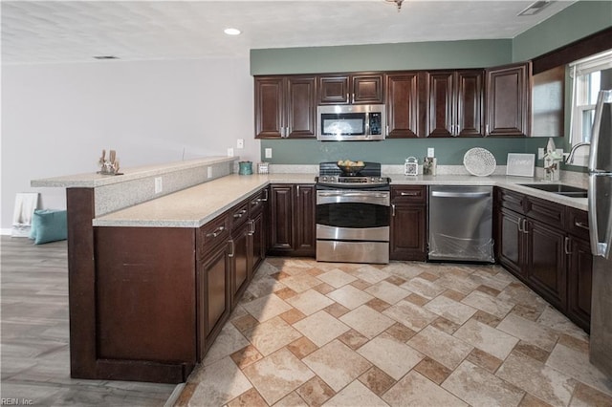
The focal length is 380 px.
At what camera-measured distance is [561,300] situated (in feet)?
9.01

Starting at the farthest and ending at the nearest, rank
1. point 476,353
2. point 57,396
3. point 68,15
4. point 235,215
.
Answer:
point 68,15, point 235,215, point 476,353, point 57,396

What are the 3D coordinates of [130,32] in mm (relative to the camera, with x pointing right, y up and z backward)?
(-1794, 1755, -3848)

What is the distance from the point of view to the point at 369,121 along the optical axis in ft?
13.8

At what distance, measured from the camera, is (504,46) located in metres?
4.15

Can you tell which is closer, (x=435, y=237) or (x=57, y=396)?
(x=57, y=396)

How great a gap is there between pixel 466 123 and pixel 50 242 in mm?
5419

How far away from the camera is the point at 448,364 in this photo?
85.0 inches

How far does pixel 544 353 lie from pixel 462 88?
9.27 feet

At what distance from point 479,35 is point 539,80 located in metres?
0.80

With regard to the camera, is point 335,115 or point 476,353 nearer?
point 476,353

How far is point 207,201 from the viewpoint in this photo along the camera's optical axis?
2.57m

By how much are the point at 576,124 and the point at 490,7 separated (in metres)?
1.34

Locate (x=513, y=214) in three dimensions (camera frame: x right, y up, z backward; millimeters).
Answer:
(1909, -101, -3453)

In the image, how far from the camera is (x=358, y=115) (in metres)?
4.21

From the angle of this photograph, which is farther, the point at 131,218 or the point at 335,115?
the point at 335,115

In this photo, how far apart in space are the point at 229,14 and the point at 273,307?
2.57 meters

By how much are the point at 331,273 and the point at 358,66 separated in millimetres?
2374

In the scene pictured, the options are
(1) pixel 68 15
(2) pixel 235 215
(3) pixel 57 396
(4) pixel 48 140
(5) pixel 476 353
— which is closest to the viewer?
(3) pixel 57 396

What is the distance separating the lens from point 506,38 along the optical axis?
4.13 meters

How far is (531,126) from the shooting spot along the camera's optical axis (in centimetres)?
380

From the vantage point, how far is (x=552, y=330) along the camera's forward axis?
2.55m

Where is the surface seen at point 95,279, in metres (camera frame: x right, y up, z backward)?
(-1.13, -0.41, -2.01)
